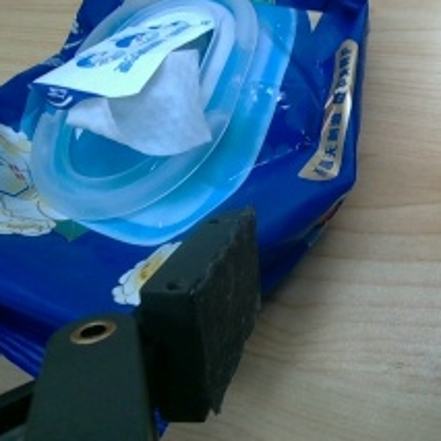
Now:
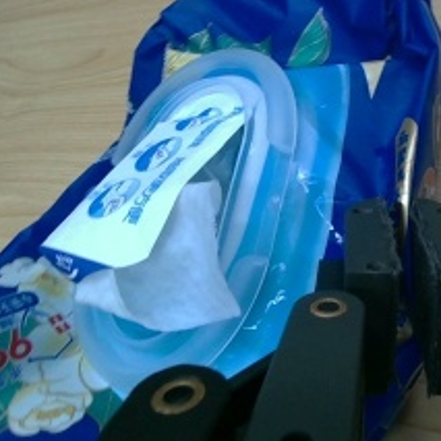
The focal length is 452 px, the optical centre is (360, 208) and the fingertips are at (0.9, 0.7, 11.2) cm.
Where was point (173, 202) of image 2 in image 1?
[160, 61]
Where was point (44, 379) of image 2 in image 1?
[6, 208]
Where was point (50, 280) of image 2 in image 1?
[4, 141]
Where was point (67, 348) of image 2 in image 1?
[24, 192]
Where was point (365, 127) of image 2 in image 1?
[307, 47]
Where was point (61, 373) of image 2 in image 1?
[21, 207]
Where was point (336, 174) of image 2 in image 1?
[284, 71]
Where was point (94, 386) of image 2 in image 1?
[55, 217]
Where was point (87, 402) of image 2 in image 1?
[52, 225]
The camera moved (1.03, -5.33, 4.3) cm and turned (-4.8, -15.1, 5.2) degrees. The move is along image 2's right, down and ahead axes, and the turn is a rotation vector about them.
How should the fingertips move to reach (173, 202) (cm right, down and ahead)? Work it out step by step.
Match in image 1: (160, 61)
Lens distortion: small
Without the rotation = (160, 61) rotated by (4.8, 15.1, -5.2) degrees = (274, 44)
Parallax in y = 44 - 202 = -158 px
Pixels from centre = 44 - 208 = -164 px
Depth = (focal length * move down - pixels from centre * move ahead) / parallax = (452 * (-5.33) - (-164) * 4.3) / (-158) = (-2409.16 - (-705.2)) / (-158) = -1703.96 / (-158) = 10.8 cm
Right of the camera = (x - centre x) * depth / focal length = (173 - 360) * 10.8 / 452 = -4.5 cm
Down from the camera = (y - centre y) * depth / focal length = (202 - 208) * 10.8 / 452 = -0.1 cm
From the fingertips = (right, down, depth) - fingertips = (-4.5, -0.1, 10.8) - (0.9, 0.7, 11.2) = (-5.4, -0.8, -0.4) cm
Between the fingers? no
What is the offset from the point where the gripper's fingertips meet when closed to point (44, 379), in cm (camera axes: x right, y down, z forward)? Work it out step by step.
Match in image 1: (6, 208)
Lens distortion: small
Without the rotation = (6, 208) rotated by (4.8, 15.1, -5.2) degrees = (168, 195)
Parallax in y = 195 - 379 = -184 px
Pixels from centre = 195 - 208 = -13 px
Depth = (focal length * move down - pixels from centre * move ahead) / parallax = (452 * (-5.33) - (-13) * 4.3) / (-184) = (-2409.16 - (-55.9)) / (-184) = -2353.26 / (-184) = 12.8 cm
Right of the camera ~ -9.1 cm
Down from the camera ~ 4.9 cm
From the fingertips = (right, down, depth) - fingertips = (-9.1, 4.9, 12.8) - (0.9, 0.7, 11.2) = (-10.0, 4.2, 1.6) cm
Between the fingers? no
